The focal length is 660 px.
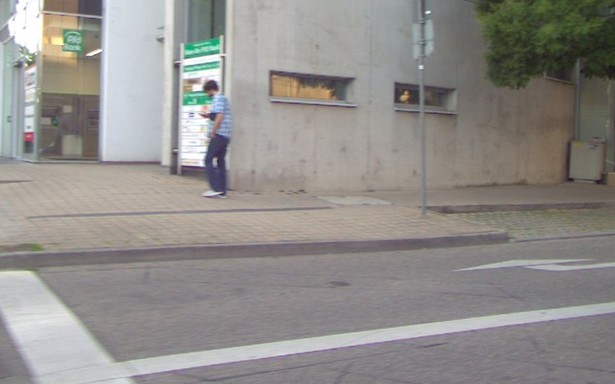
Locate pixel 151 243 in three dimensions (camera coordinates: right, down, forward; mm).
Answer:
(-1804, 585, 7560)

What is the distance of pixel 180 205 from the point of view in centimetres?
1021

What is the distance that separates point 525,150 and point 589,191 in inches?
73.3

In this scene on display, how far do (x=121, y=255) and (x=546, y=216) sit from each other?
8.60 m

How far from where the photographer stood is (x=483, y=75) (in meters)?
13.4

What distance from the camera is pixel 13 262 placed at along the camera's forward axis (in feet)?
20.9

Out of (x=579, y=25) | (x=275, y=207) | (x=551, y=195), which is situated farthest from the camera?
(x=551, y=195)

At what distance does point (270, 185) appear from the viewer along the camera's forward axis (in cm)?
1248

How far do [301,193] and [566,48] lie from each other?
629 cm

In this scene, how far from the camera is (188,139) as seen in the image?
12.9 metres

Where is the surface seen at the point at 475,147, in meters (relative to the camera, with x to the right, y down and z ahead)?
(3.88, -1.04, 16.56)

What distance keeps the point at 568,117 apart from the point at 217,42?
41.2ft

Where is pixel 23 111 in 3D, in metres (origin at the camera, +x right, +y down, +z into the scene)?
(-7.23, -1.95, 15.99)

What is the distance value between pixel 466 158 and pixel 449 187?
99 centimetres

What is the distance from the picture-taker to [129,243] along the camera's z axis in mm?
7554

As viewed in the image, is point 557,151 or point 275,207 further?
point 557,151

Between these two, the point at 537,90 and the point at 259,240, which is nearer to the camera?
the point at 259,240

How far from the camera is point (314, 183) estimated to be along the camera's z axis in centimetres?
1311

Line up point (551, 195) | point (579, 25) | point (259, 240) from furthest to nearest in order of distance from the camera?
1. point (551, 195)
2. point (579, 25)
3. point (259, 240)

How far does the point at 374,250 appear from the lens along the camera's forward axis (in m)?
9.06

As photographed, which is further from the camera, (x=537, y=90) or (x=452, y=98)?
(x=537, y=90)

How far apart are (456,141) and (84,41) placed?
1047 centimetres

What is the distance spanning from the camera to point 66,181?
11313 mm
